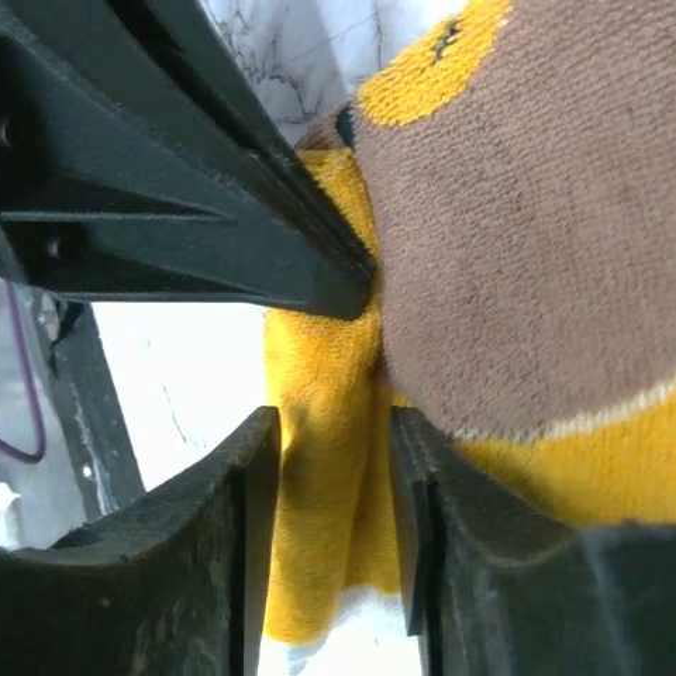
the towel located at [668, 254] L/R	right
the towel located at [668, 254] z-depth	0.09 m
